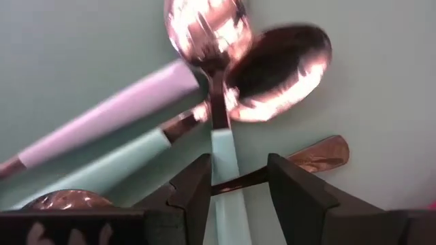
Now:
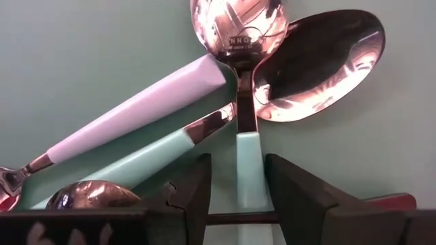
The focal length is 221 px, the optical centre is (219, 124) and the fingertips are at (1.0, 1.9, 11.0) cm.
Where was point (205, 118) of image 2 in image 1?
[180, 118]
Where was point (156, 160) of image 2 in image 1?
[132, 161]
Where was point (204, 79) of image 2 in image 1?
[179, 82]
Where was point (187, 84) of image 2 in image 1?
[163, 86]
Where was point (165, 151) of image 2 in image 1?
[142, 152]
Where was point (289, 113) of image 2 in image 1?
[255, 113]
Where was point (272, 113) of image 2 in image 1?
[241, 113]
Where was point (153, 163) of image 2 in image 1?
[129, 164]
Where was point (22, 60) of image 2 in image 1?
out of view
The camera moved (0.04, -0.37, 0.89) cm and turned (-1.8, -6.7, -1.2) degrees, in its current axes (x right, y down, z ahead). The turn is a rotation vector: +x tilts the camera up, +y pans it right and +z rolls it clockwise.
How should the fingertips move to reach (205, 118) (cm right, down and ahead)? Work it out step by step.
Match in image 1: (180, 118)
Lens distortion: small
Corrected for the turn = (180, 118) rotated by (1.8, 6.7, 1.2) degrees = (206, 111)
Parallax in y = 111 - 118 = -7 px, too small to triangulate
Depth: about 9.5 cm
Right of the camera = (x - centre x) * depth / focal length = (205 - 219) * 9.5 / 221 = -0.6 cm
Down from the camera = (y - centre y) * depth / focal length = (118 - 124) * 9.5 / 221 = -0.3 cm
Offset = (right, down, depth) - fingertips = (-0.6, -0.3, 9.5) - (1.0, 1.9, 11.0) = (-1.6, -2.2, -1.5) cm
Is that point where the fingertips would close? no
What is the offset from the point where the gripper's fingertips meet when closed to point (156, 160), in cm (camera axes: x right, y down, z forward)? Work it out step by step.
Match in image 1: (132, 161)
Lens distortion: small, but the point shifts too little to triangulate reliably
Depth: about 9.7 cm
Right of the camera = (x - centre x) * depth / focal length = (156 - 219) * 9.7 / 221 = -2.8 cm
Down from the camera = (y - centre y) * depth / focal length = (160 - 124) * 9.7 / 221 = 1.6 cm
Offset = (right, down, depth) - fingertips = (-2.8, 1.6, 9.7) - (1.0, 1.9, 11.0) = (-3.8, -0.3, -1.3) cm
Is that point where the fingertips would close? maybe
